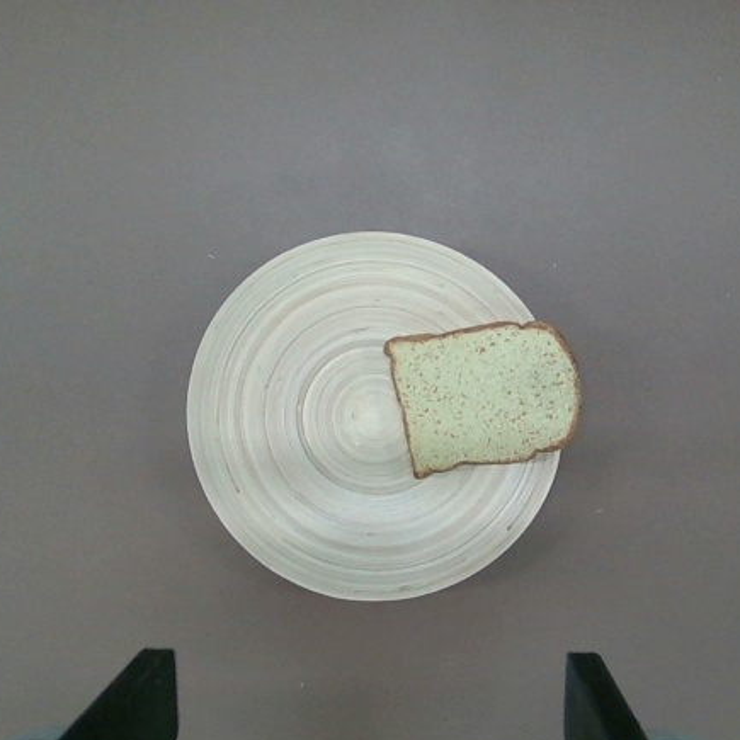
The bread seen at [487, 395] on the left side of the tool? No.
how far to the plate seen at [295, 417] from gripper tips in each direction The plate is 90 mm left, 27 mm up and 388 mm forward.
left/right distance from the fingertips to the brown crust 99 mm right to line up with the brown crust.
Along the direction of approach, how far does the bread seen at [487, 395] lie ahead of the tips? 350 mm along the approach axis.
If the hand keeps moving straight where it points, how far until the fingertips are level with the brown crust? Still 334 mm.
